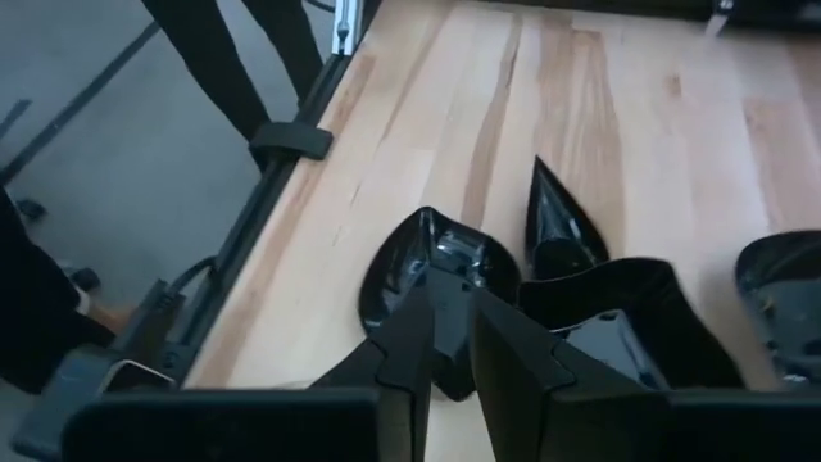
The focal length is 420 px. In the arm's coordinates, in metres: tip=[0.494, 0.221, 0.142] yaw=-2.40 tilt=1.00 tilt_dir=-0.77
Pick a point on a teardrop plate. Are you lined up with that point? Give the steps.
Teardrop plate: pixel (436, 272)
Spot straight below the gripper: (454, 420)
Gap right in the picture ≈ -0.005 m
Gap up in the picture ≈ 0.073 m
Picture right, in the arm's axes = (cos(yaw), sin(yaw)) = (cos(-2.40), sin(-2.40)) = (-0.737, -0.675)
Picture up, in the arm's axes = (-sin(yaw), cos(yaw)) = (0.675, -0.737)
Move = gap right · picture right + gap up · picture up = -0.005 · (-0.737, -0.675) + 0.073 · (0.675, -0.737) = (0.053, -0.050) m
Target = tip + move = (0.494, 0.221) + (0.053, -0.050) = (0.547, 0.171) m
Length of the move = √(0.053² + (-0.050)²) = 0.073 m
Lined up (within 0.02 m)? 0.073 ≥ 0.02, so no
